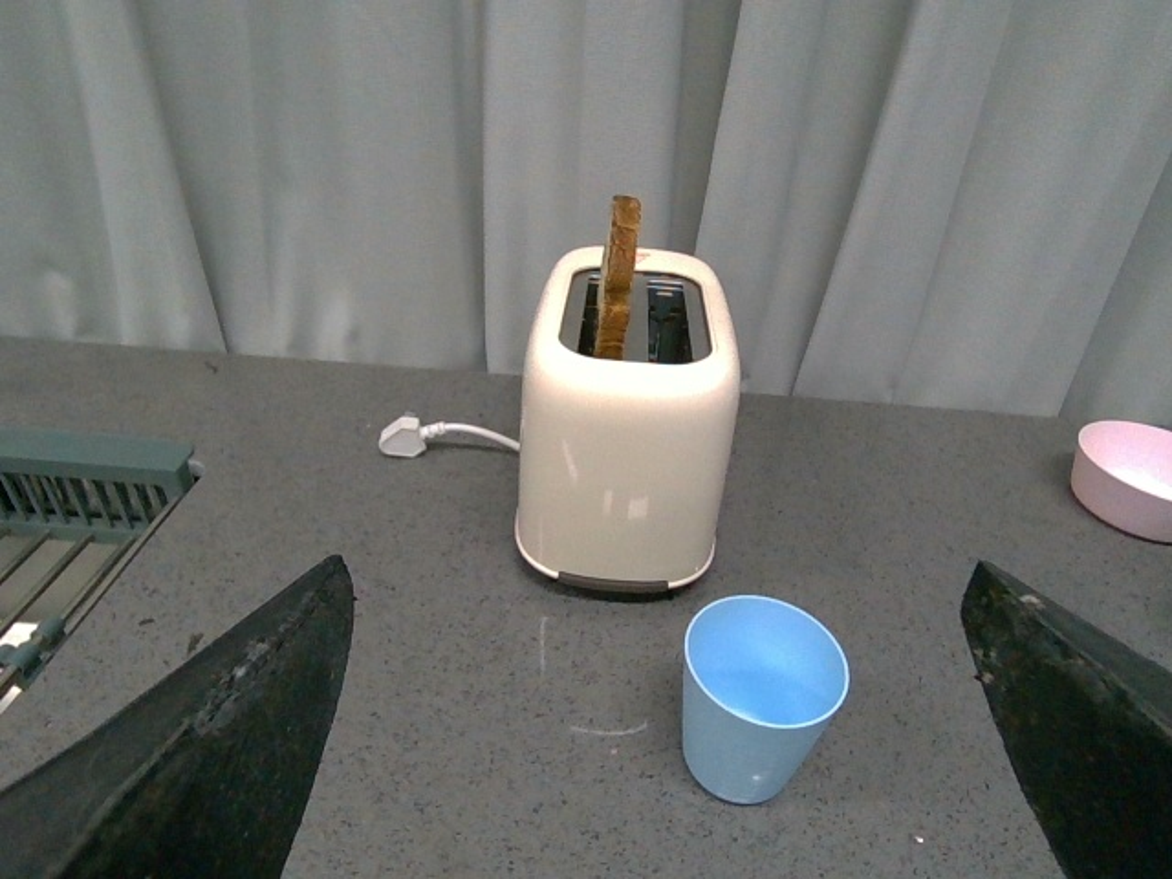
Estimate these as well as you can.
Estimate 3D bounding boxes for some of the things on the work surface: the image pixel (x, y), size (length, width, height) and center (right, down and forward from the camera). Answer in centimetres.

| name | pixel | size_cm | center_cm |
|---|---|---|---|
| light blue cup | [764, 678] | [7.8, 7.5, 8.2] | [8.6, 13.7, 36.9] |

